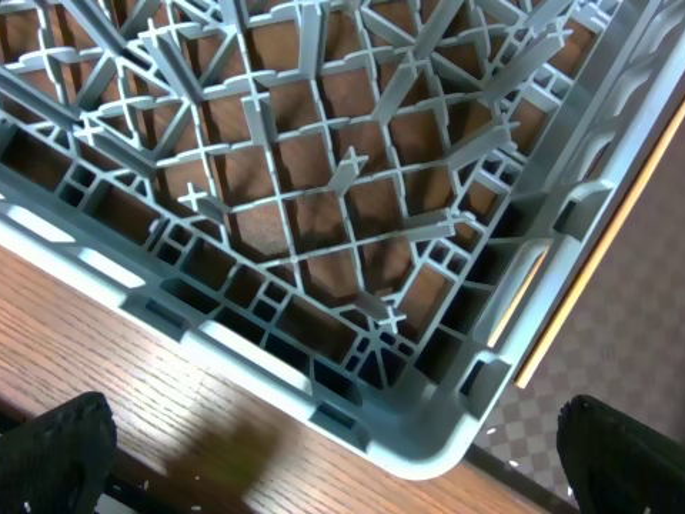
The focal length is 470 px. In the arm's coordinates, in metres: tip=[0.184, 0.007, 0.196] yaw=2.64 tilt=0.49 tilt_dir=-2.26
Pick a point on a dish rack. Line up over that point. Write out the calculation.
Dish rack: at (297, 173)
Going straight down, the gripper lands at: (297, 318)
Gap right in the picture ≈ -0.001 m
Gap up in the picture ≈ 0.092 m
Picture right, in the arm's axes = (cos(yaw), sin(yaw)) = (cos(2.64), sin(2.64)) = (-0.877, 0.481)
Picture up, in the arm's axes = (-sin(yaw), cos(yaw)) = (-0.481, -0.877)
Move = gap right · picture right + gap up · picture up = -0.001 · (-0.877, 0.481) + 0.092 · (-0.481, -0.877) = (-0.043, -0.081) m
Target = tip + move = (0.184, 0.007) + (-0.043, -0.081) = (0.141, -0.074) m
Distance to move = √((-0.043)² + (-0.081)²) = 0.092 m
Lined up already (within 0.02 m)? 0.092 ≥ 0.02, so no
